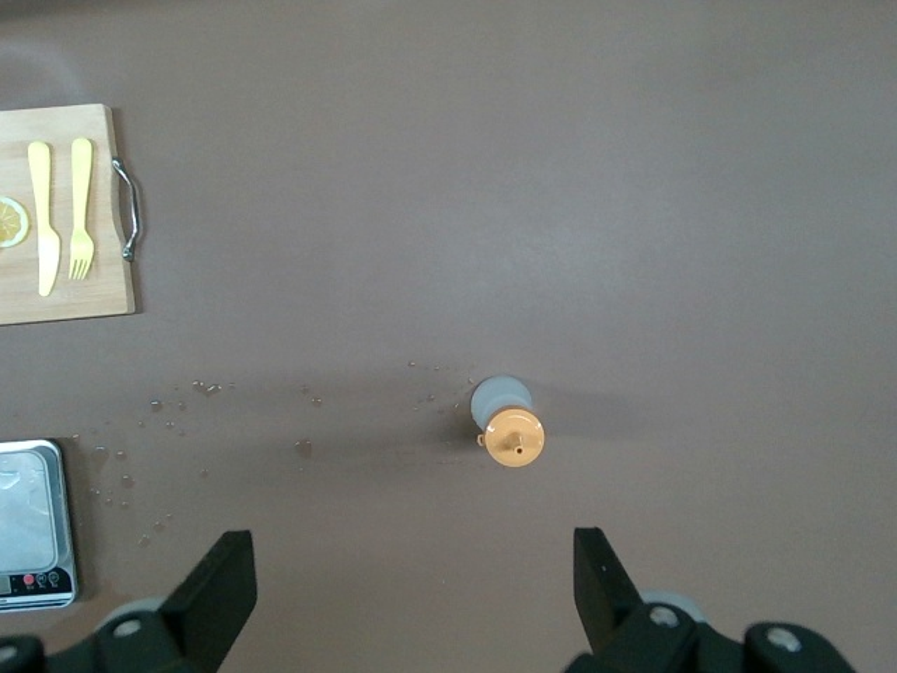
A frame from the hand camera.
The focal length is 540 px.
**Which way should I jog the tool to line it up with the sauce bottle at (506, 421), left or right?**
Right.

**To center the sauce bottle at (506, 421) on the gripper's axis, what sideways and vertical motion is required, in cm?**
6.2cm right / 4.9cm down.

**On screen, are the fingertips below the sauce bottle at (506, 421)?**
Yes.

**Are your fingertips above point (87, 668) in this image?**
Yes.

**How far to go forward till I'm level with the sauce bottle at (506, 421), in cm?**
31.0cm.

